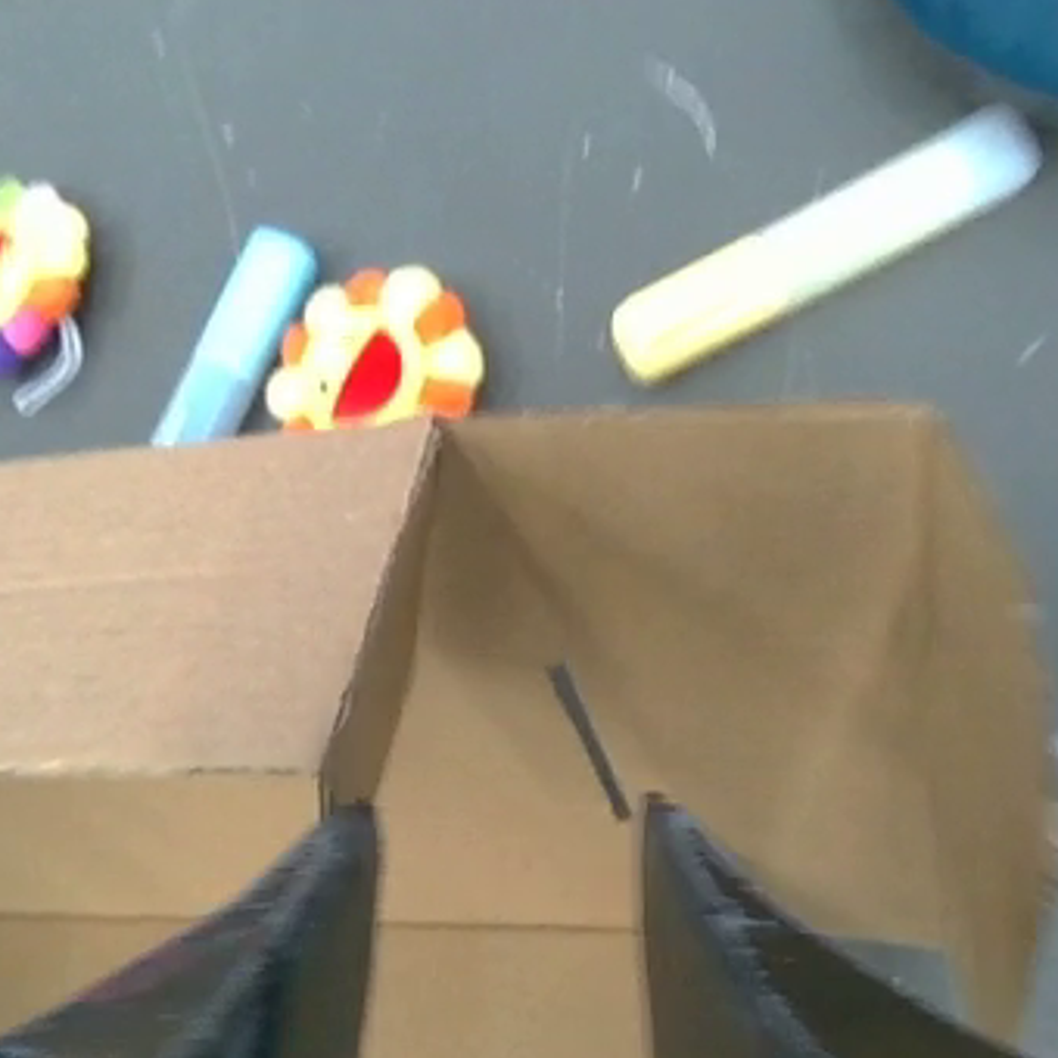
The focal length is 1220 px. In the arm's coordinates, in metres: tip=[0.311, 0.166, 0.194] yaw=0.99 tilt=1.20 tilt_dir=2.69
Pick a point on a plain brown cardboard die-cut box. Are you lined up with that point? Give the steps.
Plain brown cardboard die-cut box: pixel (10, 714)
Going straight down, the gripper lands at: (730, 945)
Error right in the image ≈ -0.060 m
Error up in the image ≈ 0.015 m
Image right, in the arm's axes = (cos(yaw), sin(yaw)) = (cos(0.99), sin(0.99)) = (0.549, 0.836)
Image up, in the arm's axes = (-sin(yaw), cos(yaw)) = (-0.836, 0.549)
Move = error right × image right + error up × image up = -0.060 × (0.549, 0.836) + 0.015 × (-0.836, 0.549) = (-0.045, -0.042) m
New position = tip + move = (0.311, 0.166) + (-0.045, -0.042) = (0.266, 0.124) m
Length of the move = √((-0.045)² + (-0.042)²) = 0.062 m
Lined up (within 0.02 m)? 0.062 ≥ 0.02, so no
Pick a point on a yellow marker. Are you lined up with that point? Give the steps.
Yellow marker: pixel (978, 163)
Going straight down, the gripper lands at: (730, 945)
Error right in the image ≈ 0.078 m
Error up in the image ≈ 0.196 m
Image right, in the arm's axes = (cos(yaw), sin(yaw)) = (cos(0.99), sin(0.99)) = (0.549, 0.836)
Image up, in the arm's axes = (-sin(yaw), cos(yaw)) = (-0.836, 0.549)
Move = error right × image right + error up × image up = 0.078 × (0.549, 0.836) + 0.196 × (-0.836, 0.549) = (-0.121, 0.173) m
New position = tip + move = (0.311, 0.166) + (-0.121, 0.173) = (0.190, 0.339) m
Length of the move = √((-0.121)² + 0.173²) = 0.211 m
Lined up (within 0.02 m)? 0.211 ≥ 0.02, so no
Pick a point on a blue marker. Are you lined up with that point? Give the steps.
Blue marker: pixel (272, 281)
Going straight down, the gripper lands at: (730, 945)
Error right in the image ≈ -0.126 m
Error up in the image ≈ 0.198 m
Image right, in the arm's axes = (cos(yaw), sin(yaw)) = (cos(0.99), sin(0.99)) = (0.549, 0.836)
Image up, in the arm's axes = (-sin(yaw), cos(yaw)) = (-0.836, 0.549)
Move = error right × image right + error up × image up = -0.126 × (0.549, 0.836) + 0.198 × (-0.836, 0.549) = (-0.235, 0.003) m
New position = tip + move = (0.311, 0.166) + (-0.235, 0.003) = (0.076, 0.169) m
Length of the move = √((-0.235)² + 0.003²) = 0.235 m
Lined up (within 0.02 m)? 0.235 ≥ 0.02, so no
